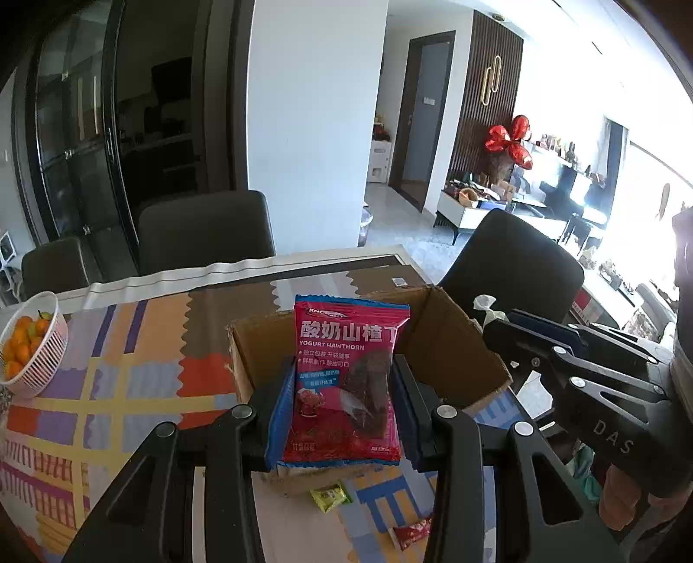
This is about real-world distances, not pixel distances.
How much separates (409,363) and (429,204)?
2554mm

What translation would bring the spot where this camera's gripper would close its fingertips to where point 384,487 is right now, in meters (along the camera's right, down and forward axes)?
(0.049, 0.192, 0.120)

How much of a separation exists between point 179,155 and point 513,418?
11.298 ft

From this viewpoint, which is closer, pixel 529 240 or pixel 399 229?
pixel 529 240

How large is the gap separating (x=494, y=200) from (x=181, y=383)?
8.481 ft

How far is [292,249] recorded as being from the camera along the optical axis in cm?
144.4

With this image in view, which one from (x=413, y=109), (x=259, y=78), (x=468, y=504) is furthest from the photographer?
(x=413, y=109)

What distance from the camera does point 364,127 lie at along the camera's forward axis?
3.597 feet

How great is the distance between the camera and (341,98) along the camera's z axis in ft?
3.188

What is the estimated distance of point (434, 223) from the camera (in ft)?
8.210

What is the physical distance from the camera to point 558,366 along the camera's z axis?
86mm

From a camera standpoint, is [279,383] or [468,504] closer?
[468,504]

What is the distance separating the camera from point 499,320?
0.409ft

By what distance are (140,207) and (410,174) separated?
3570mm

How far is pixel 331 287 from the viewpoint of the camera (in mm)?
516

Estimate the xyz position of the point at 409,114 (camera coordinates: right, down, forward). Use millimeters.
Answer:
(834, -2280, 2752)

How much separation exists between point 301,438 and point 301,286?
42.3cm

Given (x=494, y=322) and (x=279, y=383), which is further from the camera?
(x=494, y=322)

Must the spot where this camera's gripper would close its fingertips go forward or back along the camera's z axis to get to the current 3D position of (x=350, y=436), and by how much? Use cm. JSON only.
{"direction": "back", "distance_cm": 2.7}

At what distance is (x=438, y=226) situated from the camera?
2.548 m

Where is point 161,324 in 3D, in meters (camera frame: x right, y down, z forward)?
(-0.328, 0.054, 0.397)

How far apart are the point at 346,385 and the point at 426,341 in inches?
9.71

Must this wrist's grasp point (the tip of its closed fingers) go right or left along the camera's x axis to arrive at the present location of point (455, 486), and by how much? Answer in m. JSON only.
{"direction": "right", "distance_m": 0.027}

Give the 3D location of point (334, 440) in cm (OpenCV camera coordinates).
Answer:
(-0.4, 6.3, 10.2)

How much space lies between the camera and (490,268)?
694 millimetres

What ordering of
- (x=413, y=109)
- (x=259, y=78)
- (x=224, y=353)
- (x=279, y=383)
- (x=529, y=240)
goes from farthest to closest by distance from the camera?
(x=413, y=109) > (x=259, y=78) > (x=529, y=240) > (x=224, y=353) > (x=279, y=383)

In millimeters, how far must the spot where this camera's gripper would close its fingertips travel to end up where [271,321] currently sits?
129
